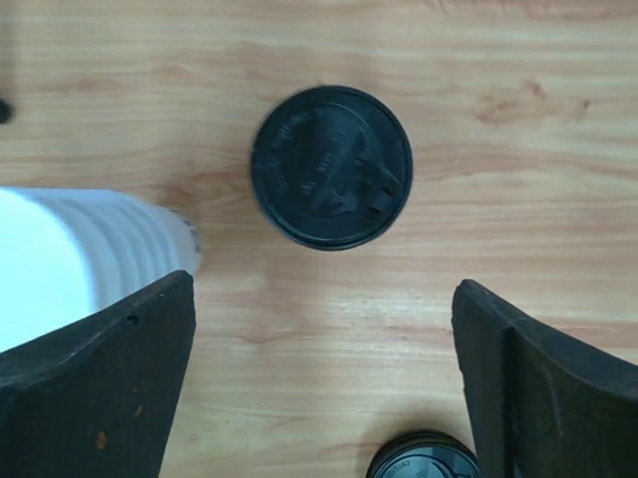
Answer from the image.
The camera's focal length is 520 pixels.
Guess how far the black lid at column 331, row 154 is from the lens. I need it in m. Around 0.273m.
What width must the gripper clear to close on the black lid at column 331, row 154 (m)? Around 0.085m.
